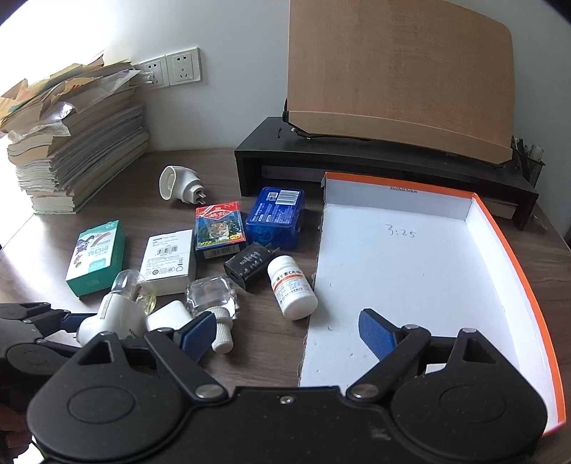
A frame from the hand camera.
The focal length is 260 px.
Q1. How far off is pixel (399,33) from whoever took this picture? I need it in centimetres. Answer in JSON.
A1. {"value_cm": 27.4}

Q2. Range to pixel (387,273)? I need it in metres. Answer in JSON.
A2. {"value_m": 0.272}

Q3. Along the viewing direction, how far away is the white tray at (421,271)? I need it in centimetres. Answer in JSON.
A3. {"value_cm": 27.0}

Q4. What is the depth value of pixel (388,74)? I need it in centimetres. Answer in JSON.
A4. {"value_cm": 31.3}

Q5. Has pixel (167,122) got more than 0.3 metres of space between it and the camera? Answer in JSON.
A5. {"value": true}

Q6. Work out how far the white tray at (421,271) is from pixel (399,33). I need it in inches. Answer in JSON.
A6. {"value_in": 13.8}

